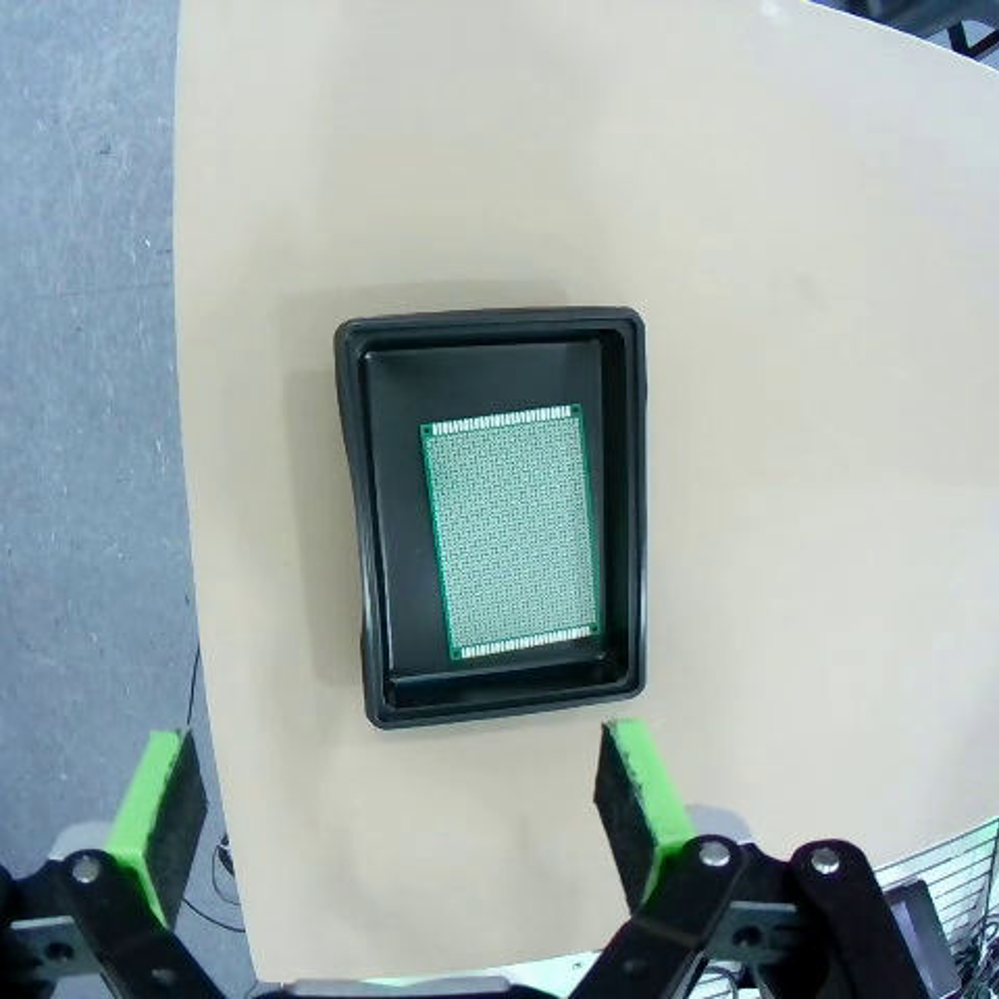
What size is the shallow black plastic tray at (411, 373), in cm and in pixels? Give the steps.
Real size ≈ 18.8 cm
Edges: (486, 311), (516, 711)
Apparent size = √((516 − 486)² + (711 − 311)²) = 401 px
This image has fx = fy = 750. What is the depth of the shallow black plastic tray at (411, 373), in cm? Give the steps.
Depth = focal length × real size / apparent size = 750 × 18.8 / 401 = 35.2 cm
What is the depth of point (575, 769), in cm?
39.3
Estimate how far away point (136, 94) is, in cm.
107.2
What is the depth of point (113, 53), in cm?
105.1
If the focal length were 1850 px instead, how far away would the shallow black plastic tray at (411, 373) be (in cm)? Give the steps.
Depth = focal length × real size / apparent size = 1850 × 18.8 / 401 = 86.7 cm
